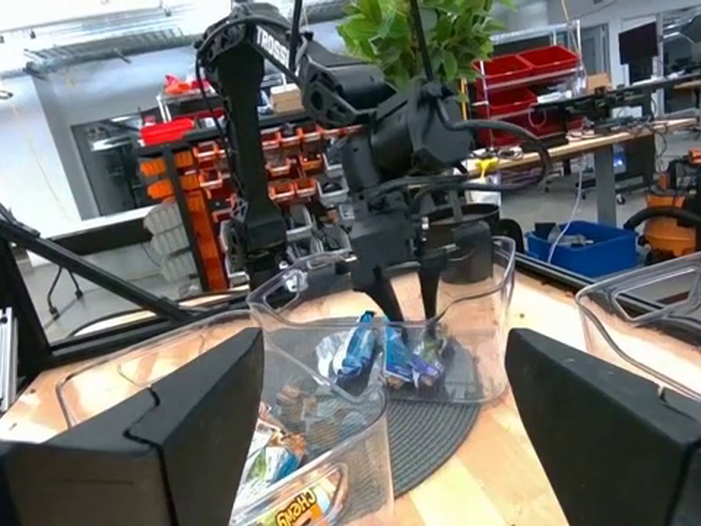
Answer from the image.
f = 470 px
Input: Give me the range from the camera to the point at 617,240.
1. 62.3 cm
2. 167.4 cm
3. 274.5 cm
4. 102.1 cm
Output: 3
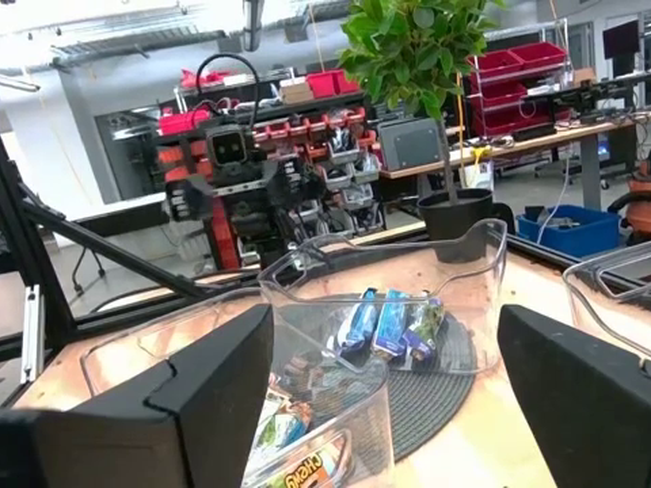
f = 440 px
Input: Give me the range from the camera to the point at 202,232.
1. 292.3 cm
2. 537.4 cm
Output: 1
